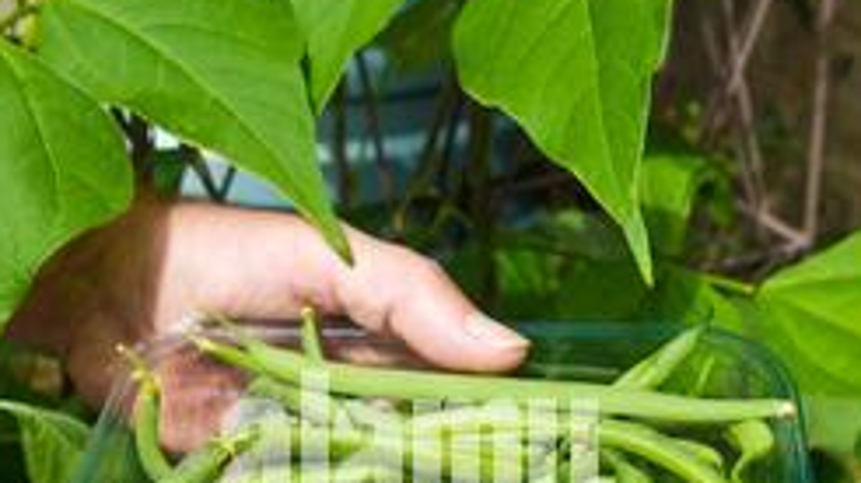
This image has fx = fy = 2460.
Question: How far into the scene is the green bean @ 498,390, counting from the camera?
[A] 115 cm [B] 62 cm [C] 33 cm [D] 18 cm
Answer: B

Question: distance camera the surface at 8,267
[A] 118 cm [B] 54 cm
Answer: B

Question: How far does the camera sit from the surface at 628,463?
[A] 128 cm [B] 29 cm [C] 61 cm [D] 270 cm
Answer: C

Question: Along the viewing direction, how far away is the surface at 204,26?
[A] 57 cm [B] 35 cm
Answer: A

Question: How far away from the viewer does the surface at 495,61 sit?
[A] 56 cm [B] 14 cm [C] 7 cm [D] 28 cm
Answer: A

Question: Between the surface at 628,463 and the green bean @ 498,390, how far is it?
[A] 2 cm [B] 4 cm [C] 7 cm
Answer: B

